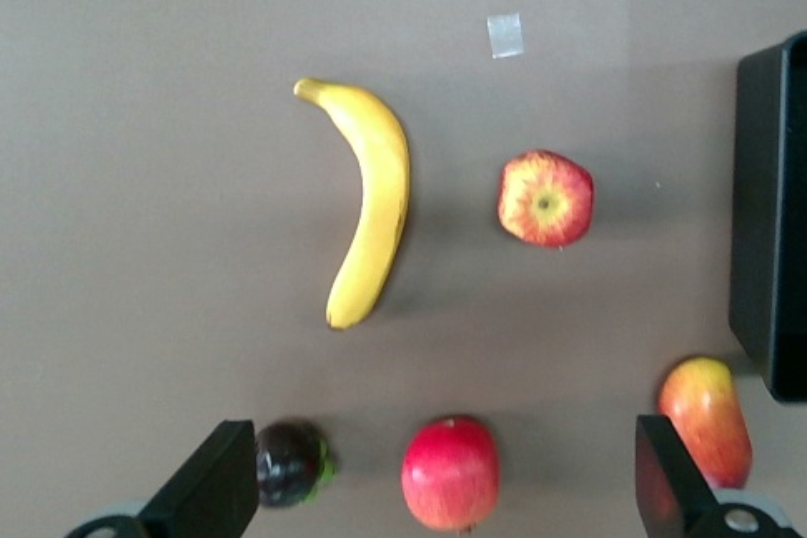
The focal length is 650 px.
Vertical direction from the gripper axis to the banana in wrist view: up
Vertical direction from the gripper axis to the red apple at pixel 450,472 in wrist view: down
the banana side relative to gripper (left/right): left
